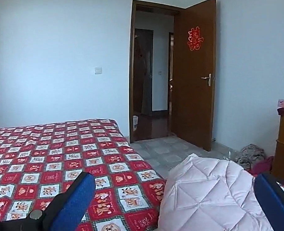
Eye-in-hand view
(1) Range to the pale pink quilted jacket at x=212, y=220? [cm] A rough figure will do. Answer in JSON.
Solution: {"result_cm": 29}
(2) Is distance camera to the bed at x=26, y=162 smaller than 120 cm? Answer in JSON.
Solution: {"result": true}
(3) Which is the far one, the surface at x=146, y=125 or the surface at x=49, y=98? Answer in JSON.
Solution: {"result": "surface at x=146, y=125"}
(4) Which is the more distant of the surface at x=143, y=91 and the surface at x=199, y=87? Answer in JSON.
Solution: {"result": "surface at x=143, y=91"}
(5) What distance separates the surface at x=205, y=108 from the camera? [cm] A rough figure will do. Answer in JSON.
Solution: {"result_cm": 238}
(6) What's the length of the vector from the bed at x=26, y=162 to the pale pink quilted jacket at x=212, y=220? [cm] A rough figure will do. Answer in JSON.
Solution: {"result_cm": 86}
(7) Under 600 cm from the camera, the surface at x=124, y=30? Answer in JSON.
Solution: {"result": true}
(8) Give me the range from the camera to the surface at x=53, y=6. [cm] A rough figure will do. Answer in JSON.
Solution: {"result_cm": 205}
